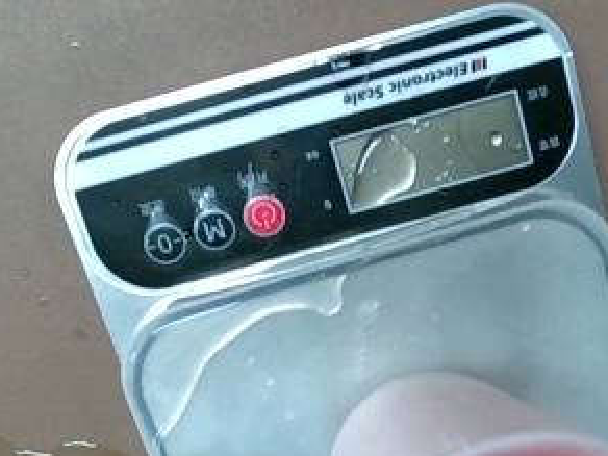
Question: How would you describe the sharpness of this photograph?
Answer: The photograph is somewhat soft and lacks fine detail.

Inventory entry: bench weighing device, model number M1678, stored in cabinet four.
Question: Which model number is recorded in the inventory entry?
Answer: The recorded model number is M1678.

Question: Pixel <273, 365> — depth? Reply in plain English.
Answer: Roughly 22.4 centimetres from the viewpoint.

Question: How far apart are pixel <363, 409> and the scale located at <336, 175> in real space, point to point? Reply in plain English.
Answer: They're about 6.5 centimetres apart.

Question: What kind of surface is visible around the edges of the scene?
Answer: A plain brown surface is visible around the edges of the scene.

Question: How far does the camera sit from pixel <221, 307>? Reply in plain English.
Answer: It's roughly 22.4 centimetres from the lens.

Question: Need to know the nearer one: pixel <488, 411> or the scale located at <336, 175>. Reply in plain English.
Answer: Pixel <488, 411>, I think.

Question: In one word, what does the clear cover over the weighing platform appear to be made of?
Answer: Plastic

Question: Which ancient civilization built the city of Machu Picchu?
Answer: Machu Picchu was built by the Inca civilization.

